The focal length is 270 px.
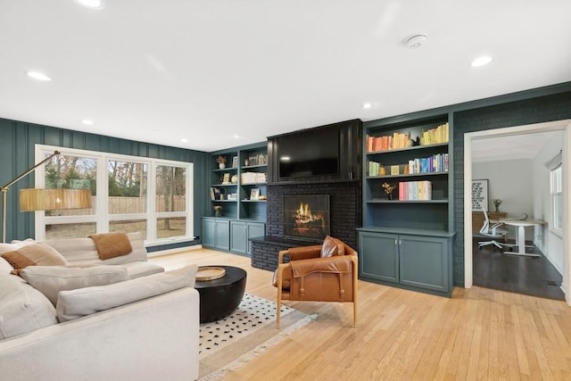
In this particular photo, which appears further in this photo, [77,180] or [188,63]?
[77,180]

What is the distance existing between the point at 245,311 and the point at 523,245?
6.15 m

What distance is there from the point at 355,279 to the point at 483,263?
3892 mm

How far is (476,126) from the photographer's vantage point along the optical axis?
3.60 metres

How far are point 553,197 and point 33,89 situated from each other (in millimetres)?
8131

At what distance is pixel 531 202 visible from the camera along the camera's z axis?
7.46 meters

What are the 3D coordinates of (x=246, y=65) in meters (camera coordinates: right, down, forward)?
(-0.36, -1.14, 2.47)

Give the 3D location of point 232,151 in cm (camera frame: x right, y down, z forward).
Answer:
(-126, -93, 638)

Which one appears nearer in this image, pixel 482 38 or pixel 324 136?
pixel 482 38

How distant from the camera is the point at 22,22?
73.2 inches

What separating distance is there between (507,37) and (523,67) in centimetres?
72

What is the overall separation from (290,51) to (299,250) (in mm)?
2083

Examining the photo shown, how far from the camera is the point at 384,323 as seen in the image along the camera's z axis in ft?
8.73

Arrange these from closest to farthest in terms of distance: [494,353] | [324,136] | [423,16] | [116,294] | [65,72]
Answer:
[116,294] < [423,16] < [494,353] < [65,72] < [324,136]

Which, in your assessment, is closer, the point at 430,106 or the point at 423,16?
the point at 423,16

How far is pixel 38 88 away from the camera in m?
2.96

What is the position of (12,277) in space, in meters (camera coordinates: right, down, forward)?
(-1.52, 0.49, 1.50)

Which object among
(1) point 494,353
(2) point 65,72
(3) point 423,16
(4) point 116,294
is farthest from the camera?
(2) point 65,72

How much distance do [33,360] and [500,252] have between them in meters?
7.50

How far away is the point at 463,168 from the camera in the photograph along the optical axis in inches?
143

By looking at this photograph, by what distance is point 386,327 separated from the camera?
2.59 metres

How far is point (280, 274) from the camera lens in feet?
8.17

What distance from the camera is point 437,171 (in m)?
3.66
